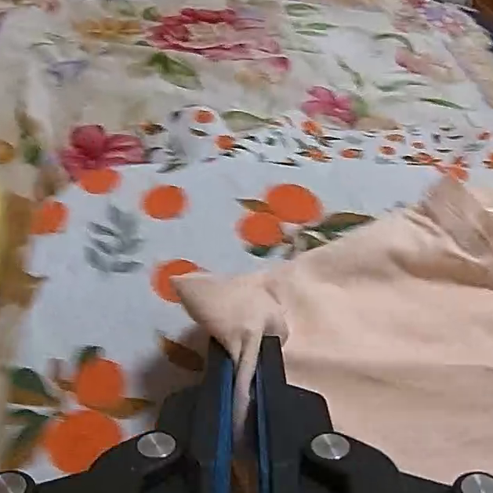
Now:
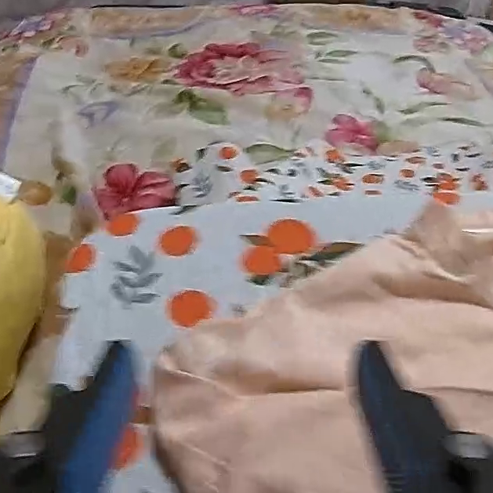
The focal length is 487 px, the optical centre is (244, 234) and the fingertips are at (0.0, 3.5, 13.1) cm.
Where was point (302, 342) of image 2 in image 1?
[315, 321]
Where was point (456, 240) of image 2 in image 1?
[474, 218]
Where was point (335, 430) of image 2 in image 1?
[356, 417]
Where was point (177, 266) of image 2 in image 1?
[164, 232]
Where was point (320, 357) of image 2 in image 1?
[338, 338]
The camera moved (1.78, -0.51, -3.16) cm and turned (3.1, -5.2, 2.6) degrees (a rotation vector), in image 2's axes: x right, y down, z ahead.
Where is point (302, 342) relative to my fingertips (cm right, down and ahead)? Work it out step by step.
Same point in image 1: (315, 321)
Lens distortion: small
With the camera's turn undone = (315, 321) rotated by (-3.1, 5.2, -2.6) degrees = (367, 346)
Shift in x = 367 - 302 = 65 px
Pixels from centre = 367 - 244 = 123 px
Depth = (focal length · move right - pixels from centre · move ahead) / shift = (487 · 1.78 - 123 · (-3.16)) / 65 = (866.86 - (-388.68)) / 65 = 1255.54 / 65 = 19.3 cm
Right of the camera = (x - centre x) · depth / focal length = (302 - 244) · 19.3 / 487 = 2.3 cm
Down from the camera = (y - centre y) · depth / focal length = (342 - 234) · 19.3 / 487 = 4.3 cm
From the fingertips = (right, down, depth) - fingertips = (2.3, 4.3, 19.3) - (0.0, 3.5, 13.1) = (2.3, 0.8, 6.2) cm
Would closing now pinch that exact spot? no
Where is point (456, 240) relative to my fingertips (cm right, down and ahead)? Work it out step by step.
Same point in image 1: (474, 218)
Lens distortion: large, but it mostly cancels out here
With the camera's turn undone = (474, 218) rotated by (-3.1, 5.2, -2.6) degrees = (530, 232)
Shift in x = 530 - 456 = 74 px
Pixels from centre = 530 - 244 = 286 px
Depth = (focal length · move right - pixels from centre · move ahead) / shift = (487 · 1.78 - 286 · (-3.16)) / 74 = (866.86 - (-903.76)) / 74 = 1770.62 / 74 = 23.9 cm
Right of the camera ≈ 11.2 cm
Down from the camera ≈ 0.3 cm
From the fingertips = (right, down, depth) - fingertips = (11.2, 0.3, 23.9) - (0.0, 3.5, 13.1) = (11.2, -3.2, 10.8) cm
Would closing now pinch that exact spot? no
